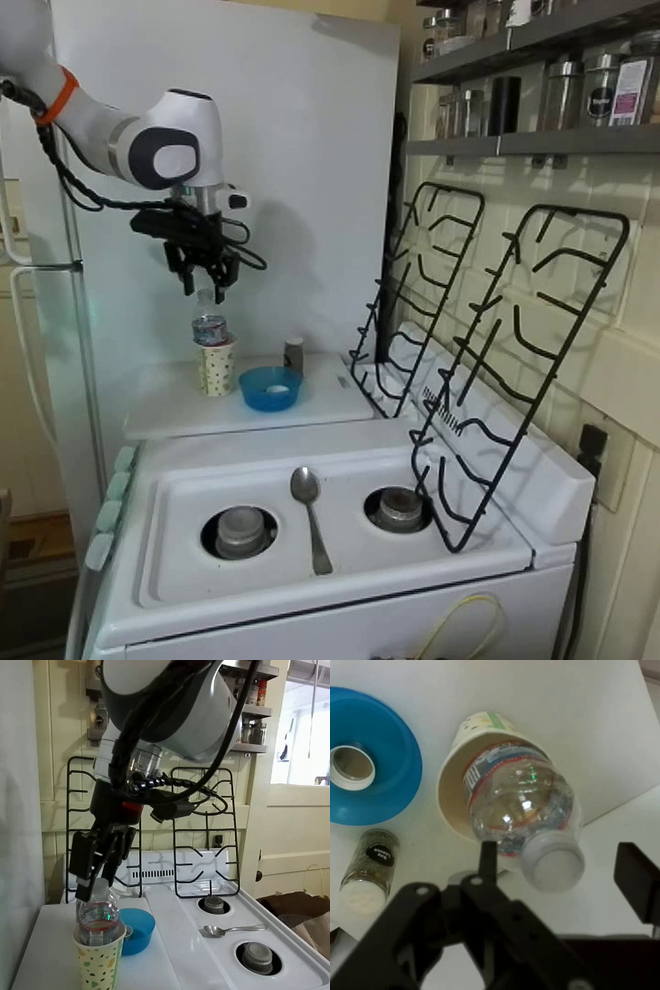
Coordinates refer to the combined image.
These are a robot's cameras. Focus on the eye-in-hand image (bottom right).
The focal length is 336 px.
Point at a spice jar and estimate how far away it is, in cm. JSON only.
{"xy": [370, 866], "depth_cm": 31.0}
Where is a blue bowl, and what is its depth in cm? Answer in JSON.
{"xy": [396, 783], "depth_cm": 32.2}
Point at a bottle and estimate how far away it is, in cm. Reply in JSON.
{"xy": [515, 790], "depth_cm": 17.9}
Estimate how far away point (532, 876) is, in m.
0.155
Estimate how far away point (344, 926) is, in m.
0.434
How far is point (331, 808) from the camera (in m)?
0.304
